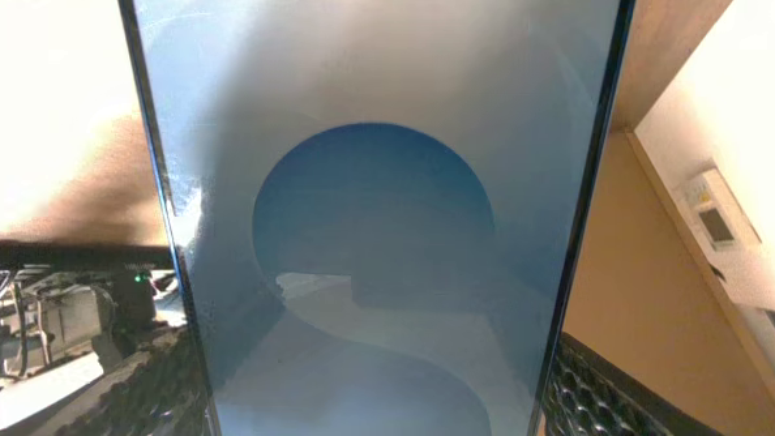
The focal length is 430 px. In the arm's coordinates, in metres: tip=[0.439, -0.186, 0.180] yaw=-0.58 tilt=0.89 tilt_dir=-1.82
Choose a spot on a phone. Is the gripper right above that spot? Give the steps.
Phone: at (376, 188)
Going straight down, the gripper lands at: (379, 351)
Error right in the image ≈ 0.010 m
Error up in the image ≈ 0.030 m
Image right, in the arm's axes = (cos(yaw), sin(yaw)) = (cos(-0.58), sin(-0.58)) = (0.836, -0.548)
Image up, in the arm's axes = (-sin(yaw), cos(yaw)) = (0.548, 0.836)
Move = error right * image right + error up * image up = 0.010 * (0.836, -0.548) + 0.030 * (0.548, 0.836) = (0.025, 0.020) m
Goal = tip + move = (0.439, -0.186) + (0.025, 0.020) = (0.464, -0.166) m
Distance to move = sqrt(0.025^2 + 0.020^2) = 0.032 m
Lined up (within 0.02 m)? 0.032 >= 0.02, so no
